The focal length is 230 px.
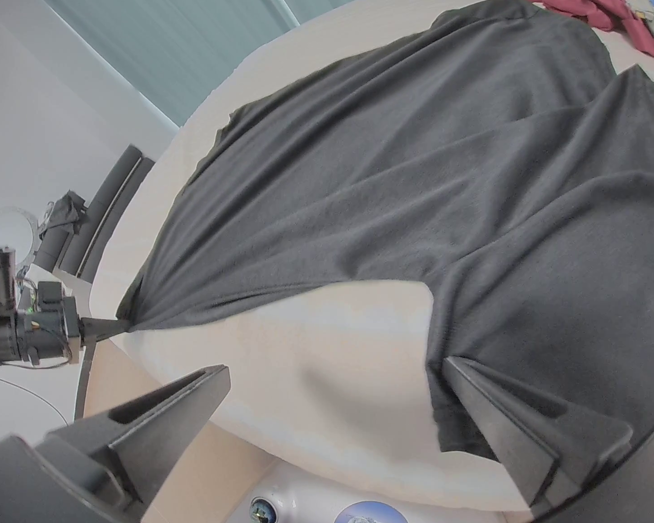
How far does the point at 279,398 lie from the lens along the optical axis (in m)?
0.130

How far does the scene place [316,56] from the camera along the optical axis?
0.388m

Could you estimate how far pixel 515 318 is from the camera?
0.086 meters

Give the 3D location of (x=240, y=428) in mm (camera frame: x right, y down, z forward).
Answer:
(-60, 117, 139)

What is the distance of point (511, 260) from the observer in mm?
94

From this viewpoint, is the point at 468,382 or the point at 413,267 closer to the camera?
the point at 468,382

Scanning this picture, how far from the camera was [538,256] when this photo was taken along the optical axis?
8.7cm

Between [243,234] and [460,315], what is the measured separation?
17.7 cm

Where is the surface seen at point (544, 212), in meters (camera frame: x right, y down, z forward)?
(0.111, -0.024, 0.090)

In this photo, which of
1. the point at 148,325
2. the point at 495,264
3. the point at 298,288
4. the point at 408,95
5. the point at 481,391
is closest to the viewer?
the point at 481,391

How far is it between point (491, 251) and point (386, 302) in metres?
0.059

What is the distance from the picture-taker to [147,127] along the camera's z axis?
1.606 m

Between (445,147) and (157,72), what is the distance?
2.416 metres

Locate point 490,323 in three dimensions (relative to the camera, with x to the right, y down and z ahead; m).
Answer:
(0.074, 0.029, 0.091)

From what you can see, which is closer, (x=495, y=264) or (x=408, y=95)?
(x=495, y=264)

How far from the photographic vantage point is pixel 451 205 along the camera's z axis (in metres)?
0.121

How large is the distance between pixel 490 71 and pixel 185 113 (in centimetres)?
252.6

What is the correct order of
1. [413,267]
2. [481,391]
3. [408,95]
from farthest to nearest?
[408,95]
[413,267]
[481,391]

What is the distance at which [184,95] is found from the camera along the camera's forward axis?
1569 mm

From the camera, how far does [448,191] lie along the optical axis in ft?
0.410

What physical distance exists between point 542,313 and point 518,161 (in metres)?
0.092

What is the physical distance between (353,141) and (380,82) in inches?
3.81

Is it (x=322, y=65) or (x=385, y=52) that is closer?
(x=385, y=52)
